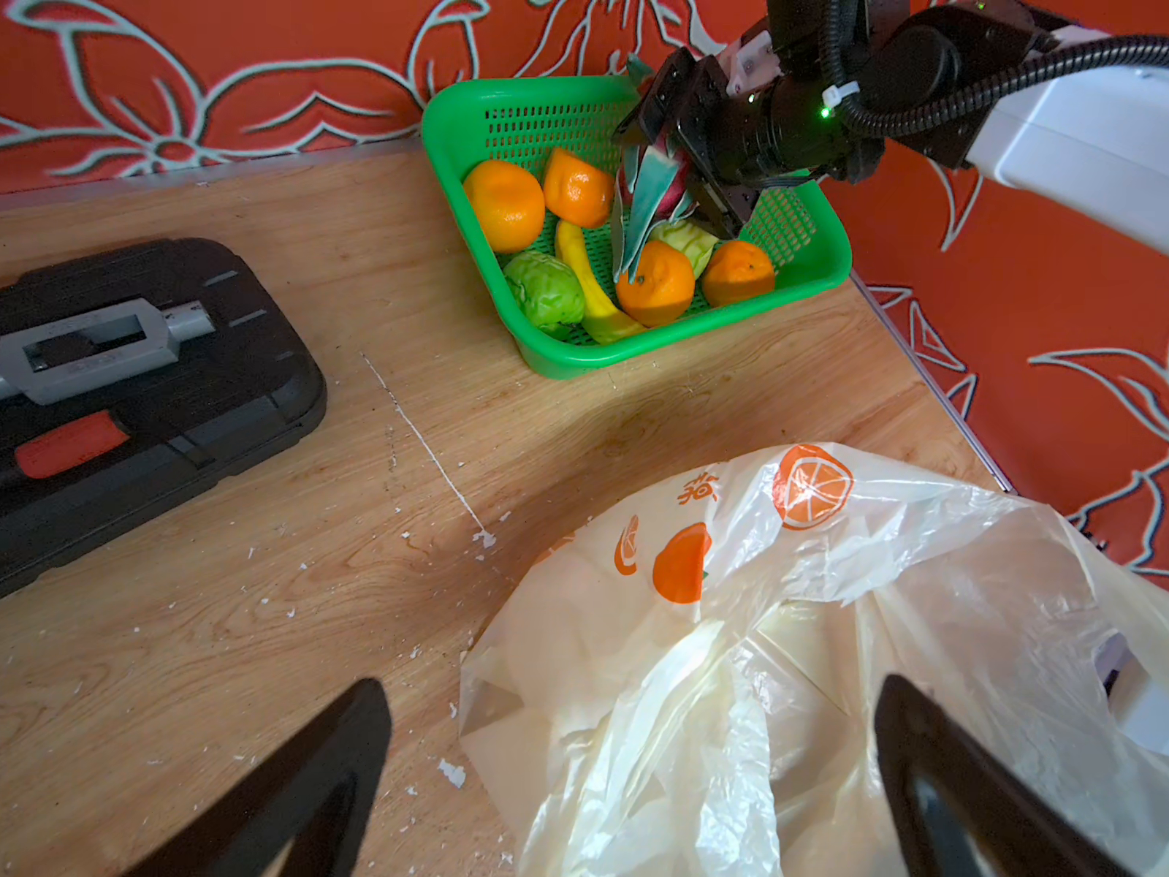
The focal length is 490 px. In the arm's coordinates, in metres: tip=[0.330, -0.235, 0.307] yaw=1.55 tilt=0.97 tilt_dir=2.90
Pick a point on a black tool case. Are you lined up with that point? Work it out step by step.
Black tool case: at (220, 409)
Where the gripper would land if lowered vertically: (492, 697)
Error right in the picture ≈ -0.180 m
Error up in the picture ≈ 0.143 m
Picture right, in the arm's axes = (cos(yaw), sin(yaw)) = (cos(1.55), sin(1.55)) = (0.021, 1.000)
Picture up, in the arm's axes = (-sin(yaw), cos(yaw)) = (-1.000, 0.021)
Move = error right × picture right + error up × picture up = -0.180 × (0.021, 1.000) + 0.143 × (-1.000, 0.021) = (-0.147, -0.177) m
Goal = tip + move = (0.330, -0.235) + (-0.147, -0.177) = (0.183, -0.412) m
Length of the move = √((-0.147)² + (-0.177)²) = 0.230 m
Lined up (within 0.02 m)? 0.230 ≥ 0.02, so no
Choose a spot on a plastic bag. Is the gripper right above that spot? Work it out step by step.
Plastic bag: at (683, 659)
Where the gripper would land if lowered vertically: (492, 697)
Error right in the picture ≈ 0.069 m
Error up in the picture ≈ 0.015 m
Picture right, in the arm's axes = (cos(yaw), sin(yaw)) = (cos(1.55), sin(1.55)) = (0.021, 1.000)
Picture up, in the arm's axes = (-sin(yaw), cos(yaw)) = (-1.000, 0.021)
Move = error right × picture right + error up × picture up = 0.069 × (0.021, 1.000) + 0.015 × (-1.000, 0.021) = (-0.014, 0.069) m
Goal = tip + move = (0.330, -0.235) + (-0.014, 0.069) = (0.316, -0.166) m
Length of the move = √((-0.014)² + 0.069²) = 0.070 m
Lined up (within 0.02 m)? 0.070 ≥ 0.02, so no
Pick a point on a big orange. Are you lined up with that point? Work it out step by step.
Big orange: at (653, 300)
Where the gripper would land if lowered vertically: (492, 697)
Error right in the picture ≈ 0.102 m
Error up in the picture ≈ 0.298 m
Picture right, in the arm's axes = (cos(yaw), sin(yaw)) = (cos(1.55), sin(1.55)) = (0.021, 1.000)
Picture up, in the arm's axes = (-sin(yaw), cos(yaw)) = (-1.000, 0.021)
Move = error right × picture right + error up × picture up = 0.102 × (0.021, 1.000) + 0.298 × (-1.000, 0.021) = (-0.296, 0.108) m
Goal = tip + move = (0.330, -0.235) + (-0.296, 0.108) = (0.034, -0.127) m
Length of the move = √((-0.296)² + 0.108²) = 0.315 m
Lined up (within 0.02 m)? 0.315 ≥ 0.02, so no
